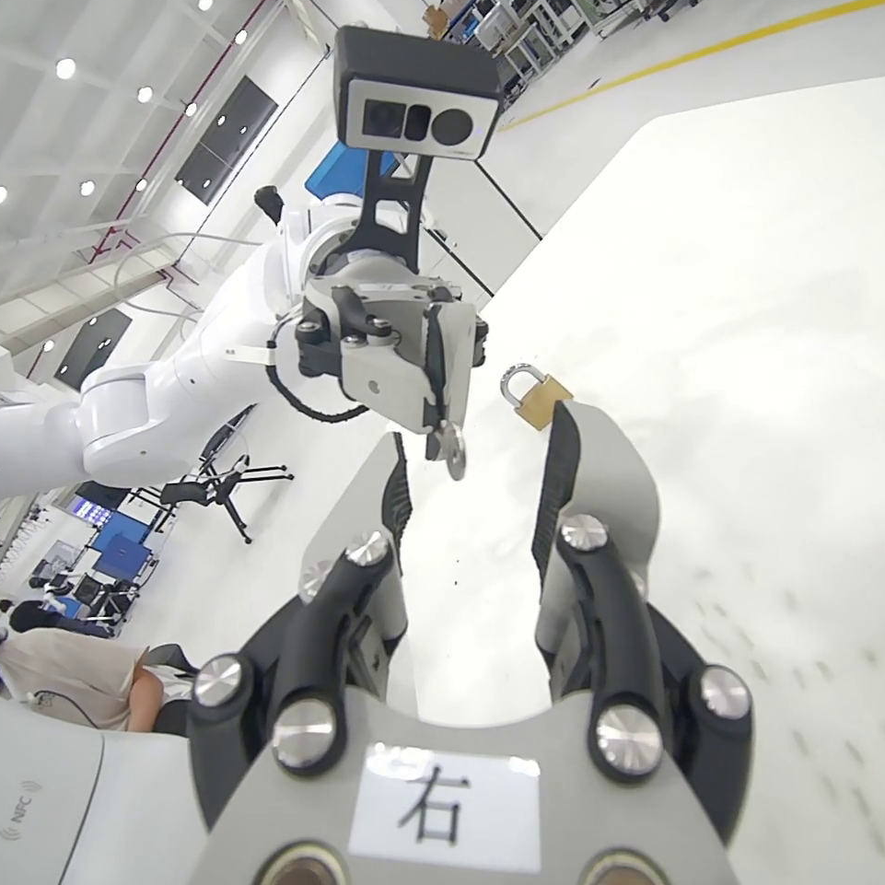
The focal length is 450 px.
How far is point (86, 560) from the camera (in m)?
4.246
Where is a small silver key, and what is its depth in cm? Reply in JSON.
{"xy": [455, 450], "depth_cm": 16.1}
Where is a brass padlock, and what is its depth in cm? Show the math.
Pixel: (537, 395)
Edges: (515, 412), (548, 374)
Size in pixels = √((548 − 515)² + (412 − 374)²) = 50 px
Actual size ≈ 4.4 cm
Depth = focal length × actual size / size in pixels = 450 × 4.4 / 50 = 39.6 cm
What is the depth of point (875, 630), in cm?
15.9
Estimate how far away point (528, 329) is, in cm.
52.3
